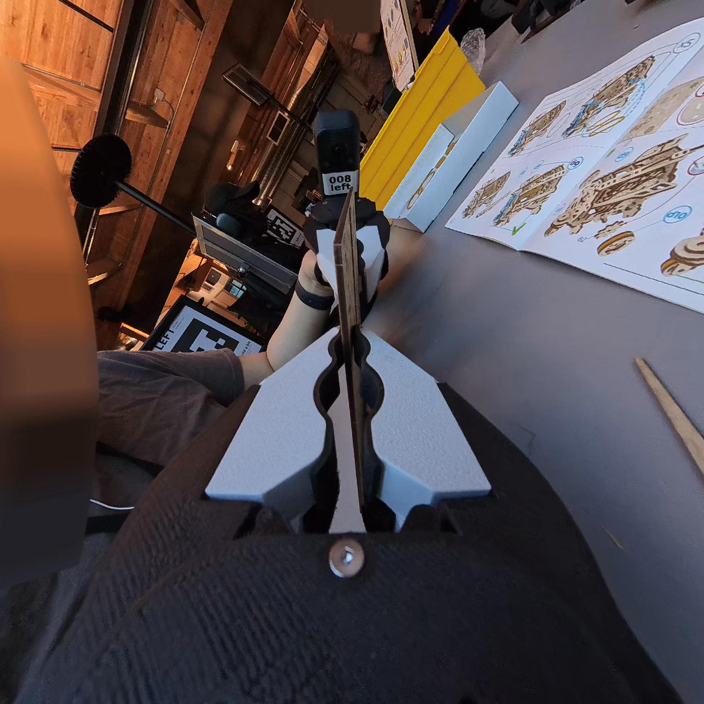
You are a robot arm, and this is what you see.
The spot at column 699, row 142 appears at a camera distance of 12.9 cm.
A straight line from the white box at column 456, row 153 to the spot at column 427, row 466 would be 39.7 cm long.
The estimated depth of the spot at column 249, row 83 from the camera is 226.5 cm.
